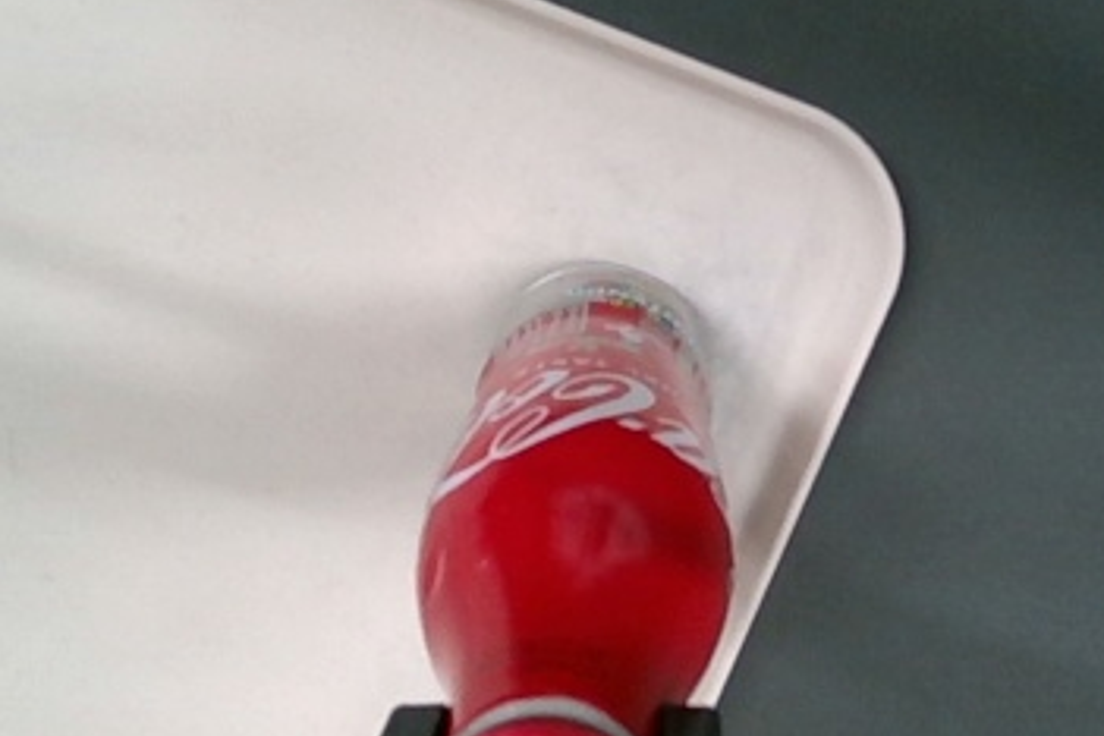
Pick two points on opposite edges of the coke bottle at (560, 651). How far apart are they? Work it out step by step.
True size ≈ 4.1 cm
Edge pixels: (428, 651), (714, 653)
Size in the image = sqrt((714 - 428)^2 + (653 - 651)^2) = 286 px
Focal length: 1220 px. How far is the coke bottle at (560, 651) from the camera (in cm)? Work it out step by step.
Distance from the camera = focal length * true size / size in the image = 1220 * 4.1 / 286 = 17.5 cm
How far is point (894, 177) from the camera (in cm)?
29.3
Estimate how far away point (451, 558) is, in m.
0.172
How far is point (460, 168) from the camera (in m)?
0.292
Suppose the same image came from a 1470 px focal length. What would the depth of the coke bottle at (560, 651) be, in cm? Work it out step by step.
Distance from the camera = focal length * true size / size in the image = 1470 * 4.1 / 286 = 21.1 cm
